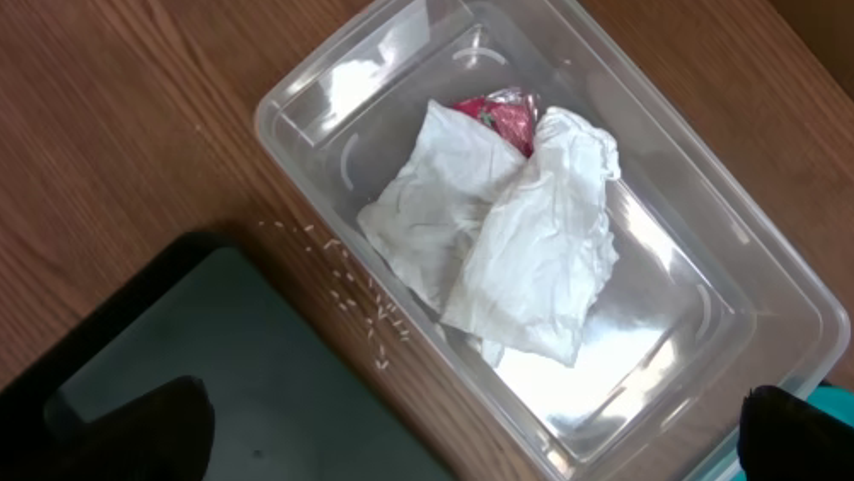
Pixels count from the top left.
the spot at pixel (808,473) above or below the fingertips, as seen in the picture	below
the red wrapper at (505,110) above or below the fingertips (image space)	above
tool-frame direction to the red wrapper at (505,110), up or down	down
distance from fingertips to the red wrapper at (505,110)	31.2 cm
